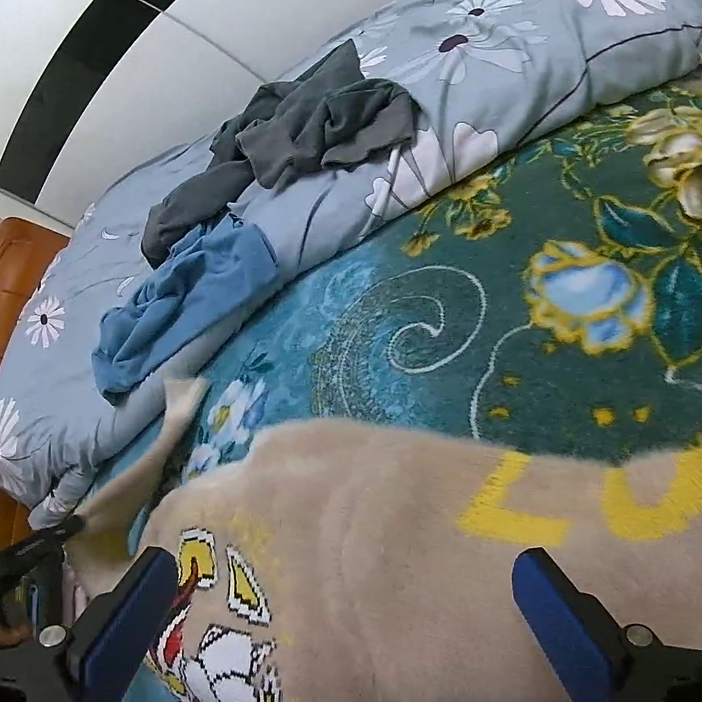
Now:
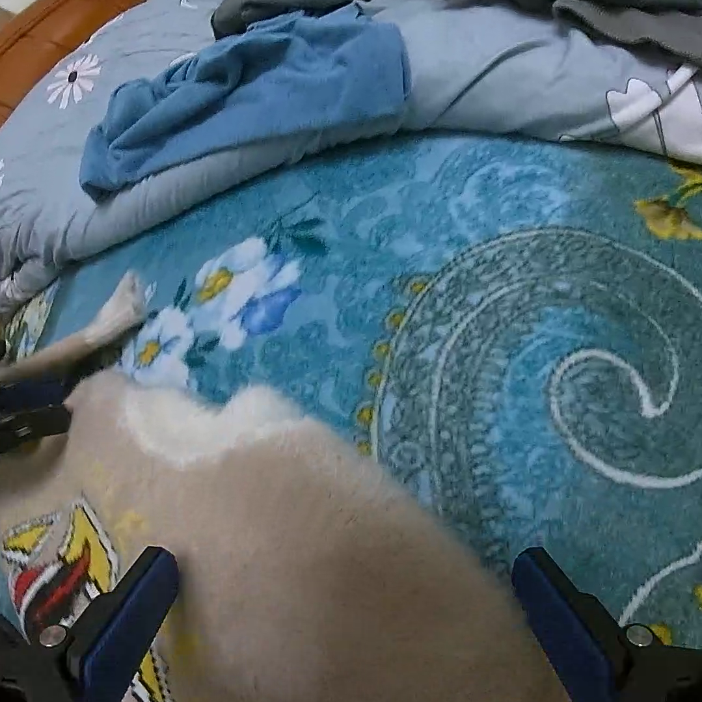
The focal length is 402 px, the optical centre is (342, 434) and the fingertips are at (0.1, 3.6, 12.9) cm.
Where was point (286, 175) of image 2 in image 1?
[238, 339]
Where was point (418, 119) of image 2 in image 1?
[289, 273]
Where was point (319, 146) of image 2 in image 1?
[248, 313]
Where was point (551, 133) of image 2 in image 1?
[353, 241]
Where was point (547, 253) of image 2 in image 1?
[368, 303]
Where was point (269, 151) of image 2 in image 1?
[222, 328]
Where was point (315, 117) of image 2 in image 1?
[237, 296]
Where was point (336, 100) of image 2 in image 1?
[244, 282]
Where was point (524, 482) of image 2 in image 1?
[393, 400]
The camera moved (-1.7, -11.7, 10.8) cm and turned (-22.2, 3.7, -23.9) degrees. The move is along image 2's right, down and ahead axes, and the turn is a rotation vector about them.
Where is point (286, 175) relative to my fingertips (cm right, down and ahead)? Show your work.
Match in image 1: (238, 339)
Lens distortion: too large to triangulate
Depth: about 23.1 cm
Right of the camera: about -3.8 cm
Down from the camera: about -17.7 cm
Offset = (right, down, depth) - fingertips = (-3.8, -17.7, 23.1) - (0.1, 3.6, 12.9) = (-3.9, -21.3, 10.2) cm
Would the fingertips close on that exact spot? no
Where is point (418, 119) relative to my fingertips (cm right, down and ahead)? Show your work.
Match in image 1: (289, 273)
Lens distortion: too large to triangulate
Depth: about 16.1 cm
Right of the camera: about 4.0 cm
Down from the camera: about -16.7 cm
Offset = (right, down, depth) - fingertips = (4.0, -16.7, 16.1) - (0.1, 3.6, 12.9) = (3.9, -20.3, 3.2) cm
Would the fingertips close on that exact spot? no
